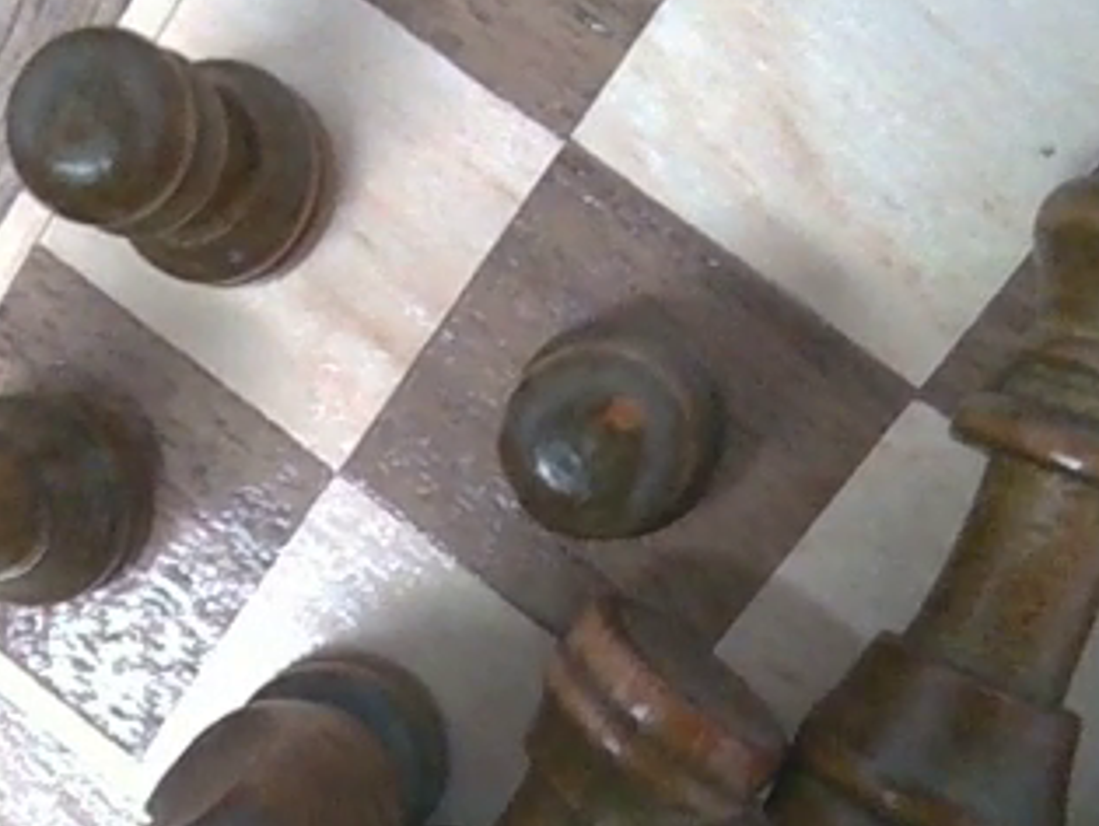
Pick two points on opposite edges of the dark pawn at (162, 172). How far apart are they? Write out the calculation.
Actual size ≈ 1.2 cm
Opposite edges: (137, 249), (199, 63)
Apparent size = sqrt((199 - 137)^2 + (249 - 63)^2) = 196 px
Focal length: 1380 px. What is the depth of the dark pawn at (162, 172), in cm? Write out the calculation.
Depth = focal length * actual size / apparent size = 1380 * 1.2 / 196 = 8.4 cm
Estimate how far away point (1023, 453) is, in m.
0.082
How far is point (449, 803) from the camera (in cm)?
10.8
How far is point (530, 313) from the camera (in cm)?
10.1
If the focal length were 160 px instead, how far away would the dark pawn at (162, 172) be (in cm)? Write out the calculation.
Depth = focal length * actual size / apparent size = 160 * 1.2 / 196 = 1.0 cm
